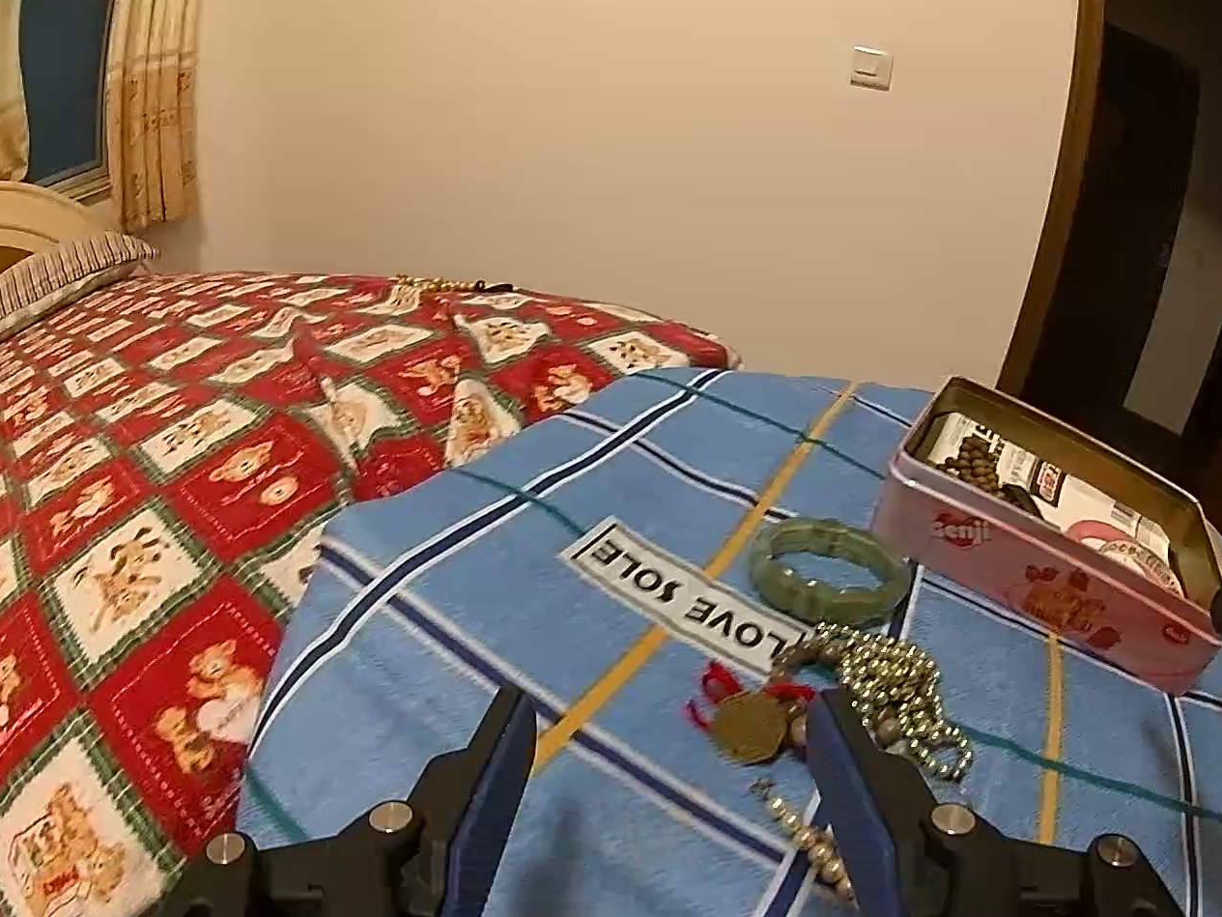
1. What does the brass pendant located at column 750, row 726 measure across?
0.9 in
